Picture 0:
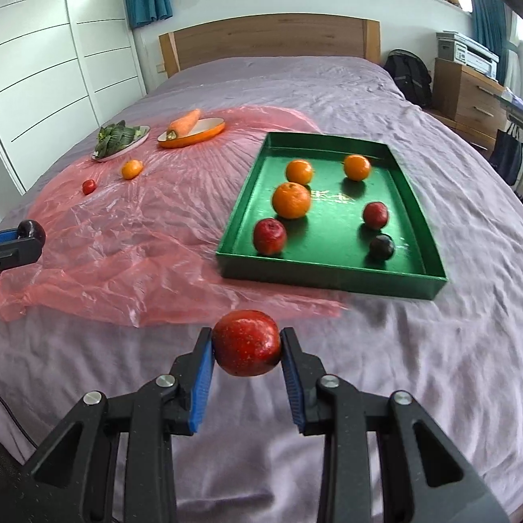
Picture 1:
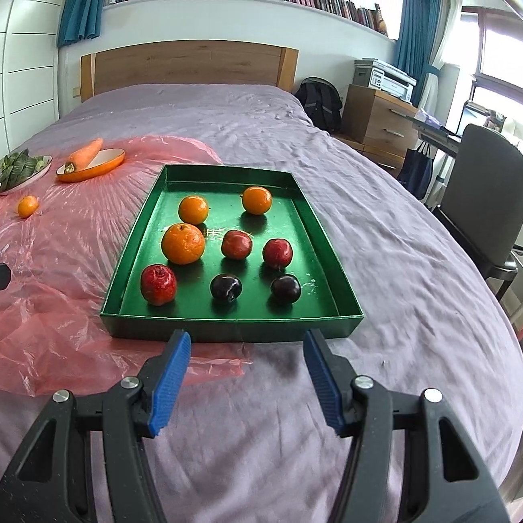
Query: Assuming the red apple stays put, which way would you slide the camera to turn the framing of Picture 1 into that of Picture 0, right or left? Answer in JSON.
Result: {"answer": "left"}
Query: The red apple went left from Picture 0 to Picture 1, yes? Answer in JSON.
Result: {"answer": "yes"}
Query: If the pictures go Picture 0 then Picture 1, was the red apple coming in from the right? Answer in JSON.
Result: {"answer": "yes"}
